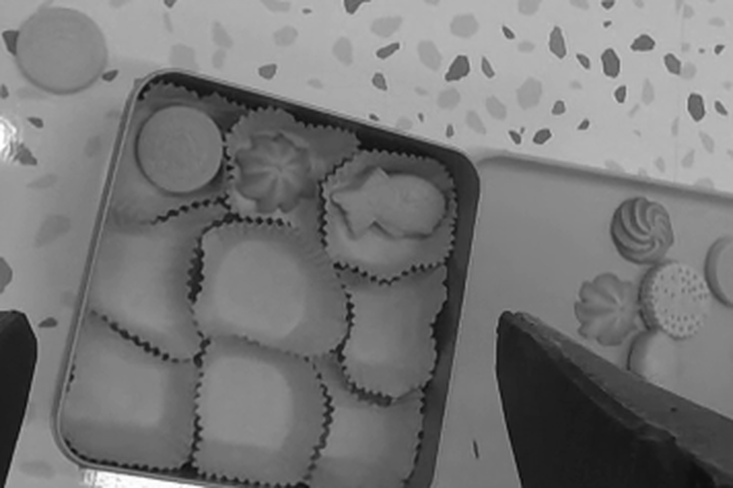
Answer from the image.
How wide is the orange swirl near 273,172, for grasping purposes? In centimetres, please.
3.8 centimeters
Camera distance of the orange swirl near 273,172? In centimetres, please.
42.4 centimeters
